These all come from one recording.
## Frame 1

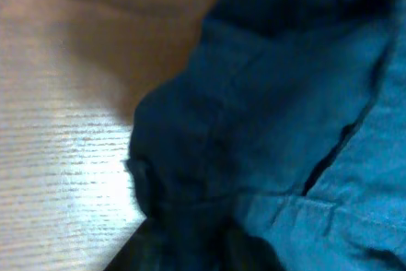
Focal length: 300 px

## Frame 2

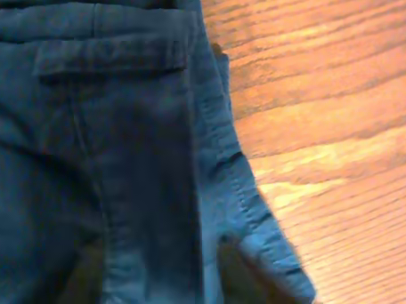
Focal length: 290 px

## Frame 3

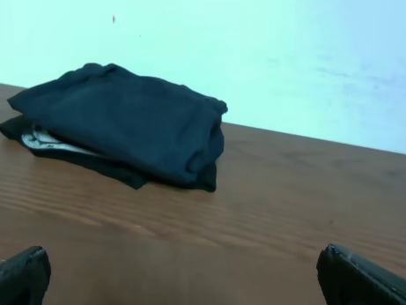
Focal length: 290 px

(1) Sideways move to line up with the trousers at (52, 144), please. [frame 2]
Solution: Left 0.056 m
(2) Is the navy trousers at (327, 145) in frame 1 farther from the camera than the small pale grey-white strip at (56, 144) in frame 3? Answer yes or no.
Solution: No
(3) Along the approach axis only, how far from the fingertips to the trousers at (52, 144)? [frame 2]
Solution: ~0.065 m
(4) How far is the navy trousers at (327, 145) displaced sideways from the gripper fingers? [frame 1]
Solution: Right 0.073 m
